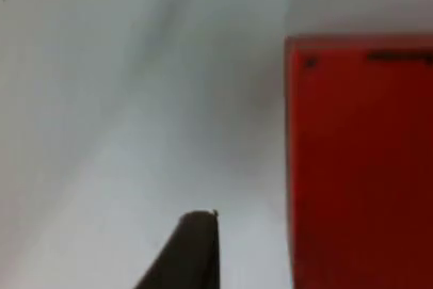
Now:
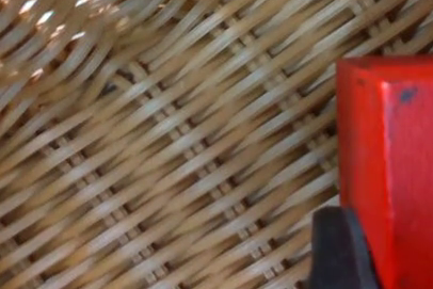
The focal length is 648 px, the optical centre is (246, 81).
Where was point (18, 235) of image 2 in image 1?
out of view
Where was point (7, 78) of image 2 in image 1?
out of view
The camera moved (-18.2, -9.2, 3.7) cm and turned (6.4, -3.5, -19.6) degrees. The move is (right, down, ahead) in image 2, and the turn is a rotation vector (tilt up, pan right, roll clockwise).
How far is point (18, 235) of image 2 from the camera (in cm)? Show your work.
Match in image 1: out of view, so can't triangulate
Depth ~ 15.3 cm
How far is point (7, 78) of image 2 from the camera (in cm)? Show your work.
Match in image 1: out of view, so can't triangulate
Depth ~ 13.9 cm
